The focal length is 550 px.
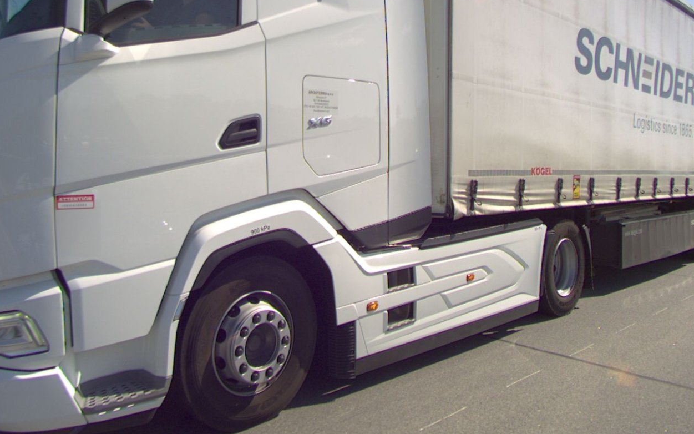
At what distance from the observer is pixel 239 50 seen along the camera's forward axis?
3.00 m

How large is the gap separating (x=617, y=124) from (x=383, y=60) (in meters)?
4.15

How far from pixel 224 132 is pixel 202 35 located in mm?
529

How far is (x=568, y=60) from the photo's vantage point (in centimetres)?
580

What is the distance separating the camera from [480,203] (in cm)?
468

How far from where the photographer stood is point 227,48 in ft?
9.75

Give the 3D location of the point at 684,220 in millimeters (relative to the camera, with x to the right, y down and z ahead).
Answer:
(5737, 34, 10071)

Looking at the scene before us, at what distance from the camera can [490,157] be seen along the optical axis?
4.79 metres

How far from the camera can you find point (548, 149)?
551 cm

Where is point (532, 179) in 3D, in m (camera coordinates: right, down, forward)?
(1.73, -0.35, 5.34)

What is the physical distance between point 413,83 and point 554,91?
6.92 ft

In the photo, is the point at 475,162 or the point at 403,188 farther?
the point at 475,162

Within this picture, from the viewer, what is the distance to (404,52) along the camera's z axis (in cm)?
400

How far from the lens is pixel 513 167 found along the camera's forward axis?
16.7 ft

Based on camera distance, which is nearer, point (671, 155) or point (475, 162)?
point (475, 162)

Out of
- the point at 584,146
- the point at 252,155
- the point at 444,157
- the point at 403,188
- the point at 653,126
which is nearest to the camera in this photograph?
the point at 252,155

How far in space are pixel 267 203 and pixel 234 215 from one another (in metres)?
0.22

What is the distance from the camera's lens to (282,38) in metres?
3.16

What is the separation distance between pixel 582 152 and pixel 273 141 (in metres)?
4.10

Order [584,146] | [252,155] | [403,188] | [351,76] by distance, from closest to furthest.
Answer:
[252,155], [351,76], [403,188], [584,146]

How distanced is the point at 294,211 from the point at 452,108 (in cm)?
174

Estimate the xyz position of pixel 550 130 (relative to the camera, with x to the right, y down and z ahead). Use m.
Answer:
(1.98, -0.83, 5.57)

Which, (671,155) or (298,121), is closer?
(298,121)
